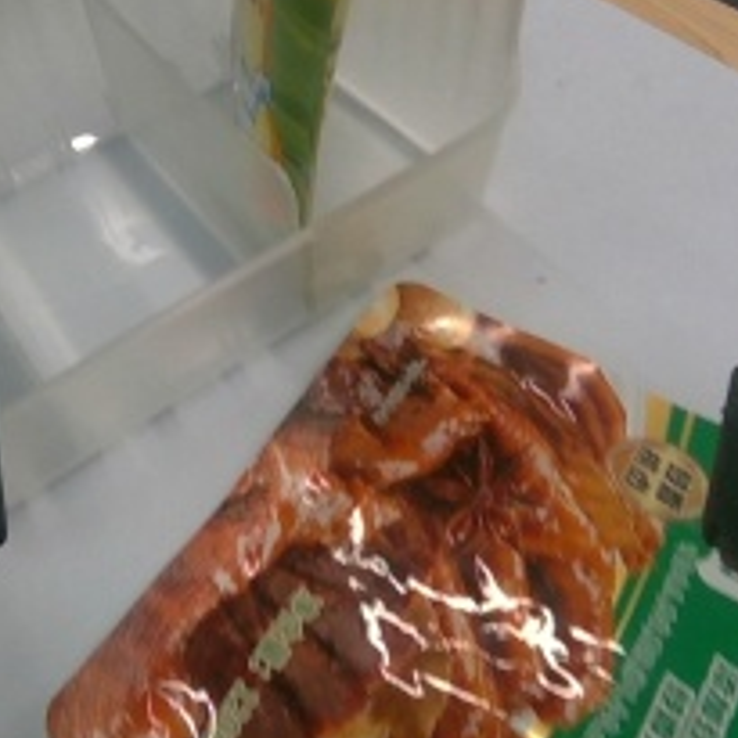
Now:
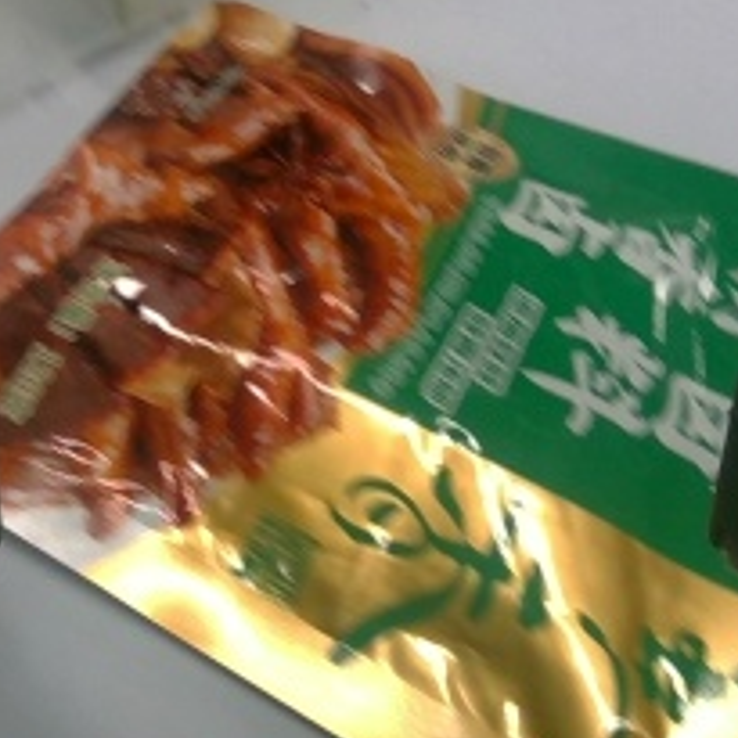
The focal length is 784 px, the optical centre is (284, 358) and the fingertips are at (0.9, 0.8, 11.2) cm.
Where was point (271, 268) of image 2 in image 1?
[462, 613]
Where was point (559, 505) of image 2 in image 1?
out of view
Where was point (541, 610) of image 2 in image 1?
out of view
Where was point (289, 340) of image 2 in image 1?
[481, 700]
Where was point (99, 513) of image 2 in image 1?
out of view
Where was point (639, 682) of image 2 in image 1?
out of view
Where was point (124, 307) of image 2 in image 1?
[318, 647]
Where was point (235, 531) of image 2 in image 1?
out of view
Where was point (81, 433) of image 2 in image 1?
out of view
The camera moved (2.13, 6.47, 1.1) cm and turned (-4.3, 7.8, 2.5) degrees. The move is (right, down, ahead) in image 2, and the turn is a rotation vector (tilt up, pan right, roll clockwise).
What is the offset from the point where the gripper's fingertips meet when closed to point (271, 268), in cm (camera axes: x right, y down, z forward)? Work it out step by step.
Match in image 1: (462, 613)
Lens distortion: small
With the camera's turn undone = (462, 613) rotated by (4.3, -7.8, -2.5) degrees = (359, 539)
Shift in y = 539 - 268 = 271 px
Pixels from centre = 539 - 358 = 181 px
Depth = (focal length * move down - pixels from centre * move ahead) / shift = (784 * 6.47 - 181 * 1.1) / 271 = (5072.48 - 199.1) / 271 = 4873.38 / 271 = 18.0 cm
Right of the camera = (x - centre x) * depth / focal length = (271 - 284) * 18.0 / 784 = -0.3 cm
Down from the camera = (y - centre y) * depth / focal length = (268 - 358) * 18.0 / 784 = -2.1 cm
Offset = (right, down, depth) - fingertips = (-0.3, -2.1, 18.0) - (0.9, 0.8, 11.2) = (-1.2, -2.9, 6.8) cm
Between the fingers? no
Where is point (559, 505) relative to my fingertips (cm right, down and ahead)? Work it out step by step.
Match in image 1: out of view, so can't triangulate
Depth by eye: about 15.2 cm
Right of the camera = (x - centre x) * depth / focal length = (559 - 284) * 15.2 / 784 = 5.3 cm
Down from the camera = (y - centre y) * depth / focal length = (505 - 358) * 15.2 / 784 = 2.9 cm
Offset = (right, down, depth) - fingertips = (5.3, 2.9, 15.2) - (0.9, 0.8, 11.2) = (4.4, 2.1, 4.0) cm
Between the fingers? no
